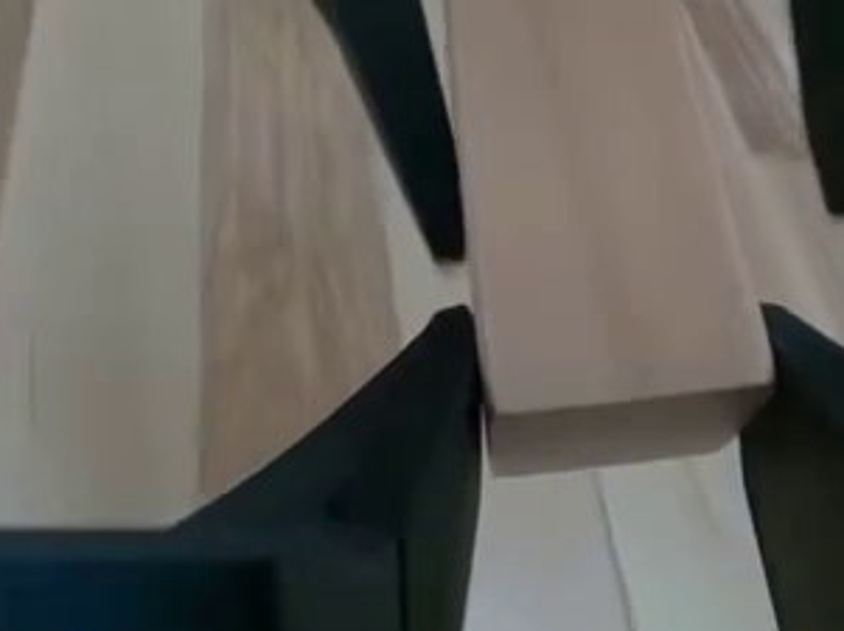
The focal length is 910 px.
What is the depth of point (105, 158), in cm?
22.0
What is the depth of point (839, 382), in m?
0.083
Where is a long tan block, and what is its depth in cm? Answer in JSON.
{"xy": [595, 192], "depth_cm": 9.8}
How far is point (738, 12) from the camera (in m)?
0.363
